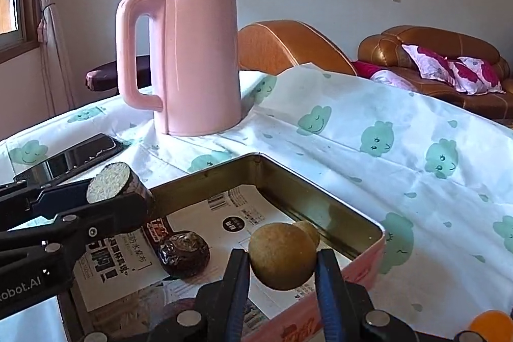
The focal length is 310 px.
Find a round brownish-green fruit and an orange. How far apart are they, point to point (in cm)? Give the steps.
Round brownish-green fruit: at (279, 248), depth ≈ 11.0 cm
Orange: at (494, 324), depth ≈ 14.3 cm
Gap in the image plane ≈ 14.8 cm
Depth gap = 14.3 − 11.0 = 3.3 cm
Straight-line distance = √(gap in the image plane² + depth gap²) = √(14.8² + 3.3²) = 15.2 cm
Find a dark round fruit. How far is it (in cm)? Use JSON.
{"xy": [183, 253], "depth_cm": 20.7}
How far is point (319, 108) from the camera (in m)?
0.448
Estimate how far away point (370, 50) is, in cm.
243.2
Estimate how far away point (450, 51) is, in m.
2.509
